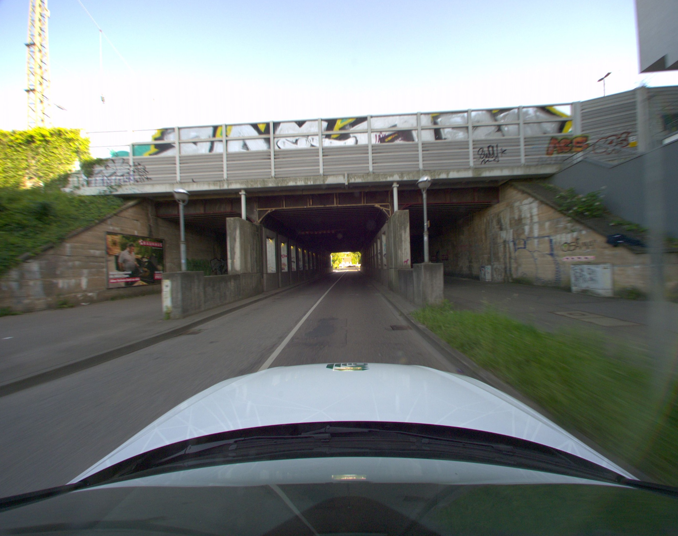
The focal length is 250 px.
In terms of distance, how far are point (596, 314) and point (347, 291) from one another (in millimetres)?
10577

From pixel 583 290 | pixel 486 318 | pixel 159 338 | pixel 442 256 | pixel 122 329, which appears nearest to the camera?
pixel 486 318

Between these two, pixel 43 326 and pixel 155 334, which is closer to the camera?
pixel 155 334

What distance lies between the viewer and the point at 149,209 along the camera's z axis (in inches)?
573

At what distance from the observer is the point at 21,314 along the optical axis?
8570 mm

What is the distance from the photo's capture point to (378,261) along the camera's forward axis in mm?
20092

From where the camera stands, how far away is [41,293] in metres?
9.30

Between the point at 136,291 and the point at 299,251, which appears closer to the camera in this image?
the point at 136,291

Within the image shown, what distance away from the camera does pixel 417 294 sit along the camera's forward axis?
8.07 meters

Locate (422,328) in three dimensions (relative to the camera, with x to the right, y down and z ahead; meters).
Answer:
(1.75, 1.36, 5.63)

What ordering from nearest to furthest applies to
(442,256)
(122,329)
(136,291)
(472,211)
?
(122,329), (136,291), (472,211), (442,256)

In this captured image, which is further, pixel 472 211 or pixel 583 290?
pixel 472 211

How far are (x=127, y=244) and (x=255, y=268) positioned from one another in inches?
254

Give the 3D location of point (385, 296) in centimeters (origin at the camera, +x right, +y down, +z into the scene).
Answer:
(193, 137, 1168)

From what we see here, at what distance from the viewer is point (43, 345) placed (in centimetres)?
533

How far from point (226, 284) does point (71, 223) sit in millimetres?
7511

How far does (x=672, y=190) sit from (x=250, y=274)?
614 inches

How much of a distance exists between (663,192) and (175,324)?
14859mm

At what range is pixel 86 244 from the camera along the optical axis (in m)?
11.0

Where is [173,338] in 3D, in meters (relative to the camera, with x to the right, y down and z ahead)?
(-4.25, 1.76, 6.31)

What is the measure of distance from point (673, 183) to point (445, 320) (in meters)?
8.52

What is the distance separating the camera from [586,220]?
905 centimetres

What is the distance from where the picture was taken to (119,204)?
12.9 m
